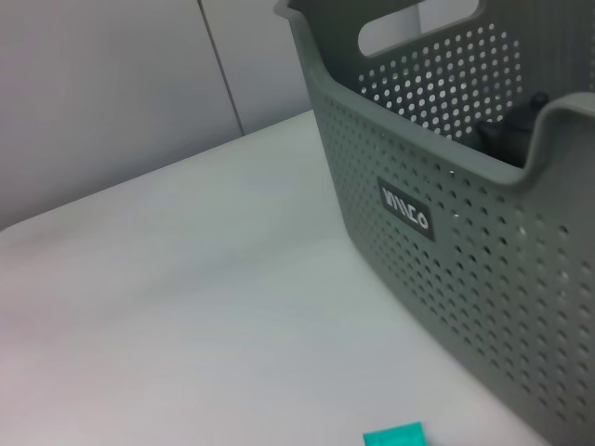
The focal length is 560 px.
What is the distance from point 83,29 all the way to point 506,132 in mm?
466

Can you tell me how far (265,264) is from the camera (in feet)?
1.552

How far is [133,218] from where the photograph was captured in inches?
23.98

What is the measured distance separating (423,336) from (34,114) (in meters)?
0.528

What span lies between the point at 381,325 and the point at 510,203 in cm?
18.3

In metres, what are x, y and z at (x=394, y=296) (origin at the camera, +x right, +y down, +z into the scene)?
(0.065, 0.050, 0.399)

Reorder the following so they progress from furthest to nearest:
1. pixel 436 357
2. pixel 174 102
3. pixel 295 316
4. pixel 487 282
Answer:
pixel 174 102 > pixel 295 316 > pixel 436 357 > pixel 487 282

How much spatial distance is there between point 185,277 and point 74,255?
155 mm

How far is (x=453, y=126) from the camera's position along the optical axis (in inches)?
19.45

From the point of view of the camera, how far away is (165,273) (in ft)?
1.651

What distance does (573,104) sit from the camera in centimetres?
15.8

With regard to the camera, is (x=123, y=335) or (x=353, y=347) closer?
(x=353, y=347)

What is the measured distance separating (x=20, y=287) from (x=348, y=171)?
364 mm

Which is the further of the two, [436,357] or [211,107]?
[211,107]

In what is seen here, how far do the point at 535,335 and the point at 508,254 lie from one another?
0.039 metres

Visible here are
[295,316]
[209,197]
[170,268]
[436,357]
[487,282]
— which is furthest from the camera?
[209,197]

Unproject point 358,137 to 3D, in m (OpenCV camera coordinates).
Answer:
(0.032, -0.051, 0.325)

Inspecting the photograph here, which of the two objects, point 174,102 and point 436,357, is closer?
point 436,357

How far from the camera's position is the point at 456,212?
25.2cm

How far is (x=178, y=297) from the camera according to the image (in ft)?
1.532

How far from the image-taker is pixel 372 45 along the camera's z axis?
0.746 m

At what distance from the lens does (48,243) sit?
614mm

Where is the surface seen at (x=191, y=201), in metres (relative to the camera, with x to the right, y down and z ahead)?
(-0.120, -0.027, 0.606)
